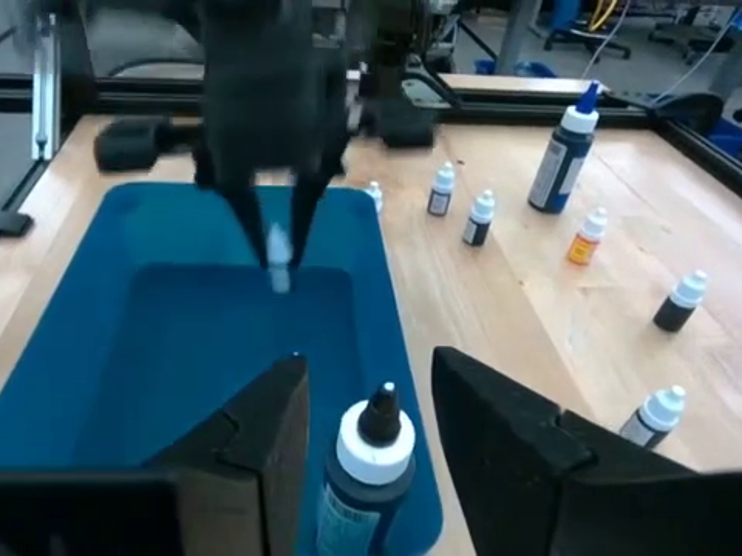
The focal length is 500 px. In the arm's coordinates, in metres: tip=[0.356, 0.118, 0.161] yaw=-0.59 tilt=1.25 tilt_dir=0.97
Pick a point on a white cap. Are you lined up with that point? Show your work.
White cap: at (370, 454)
Spot straight below the gripper: below the image
Gap right in the image ~ 0.006 m
Gap up in the image ~ 0.025 m
Image right, in the arm's axes = (cos(yaw), sin(yaw)) = (cos(-0.59), sin(-0.59)) = (0.831, -0.556)
Image up, in the arm's axes = (-sin(yaw), cos(yaw)) = (0.556, 0.831)
Move = gap right * image right + gap up * image up = 0.006 * (0.831, -0.556) + 0.025 * (0.556, 0.831) = (0.019, 0.017) m
Target = tip + move = (0.356, 0.118) + (0.019, 0.017) = (0.375, 0.135) m
Distance to move = sqrt(0.019**2 + 0.017**2) = 0.025 m
Lined up (within 0.02 m)? 0.025 >= 0.02, so no
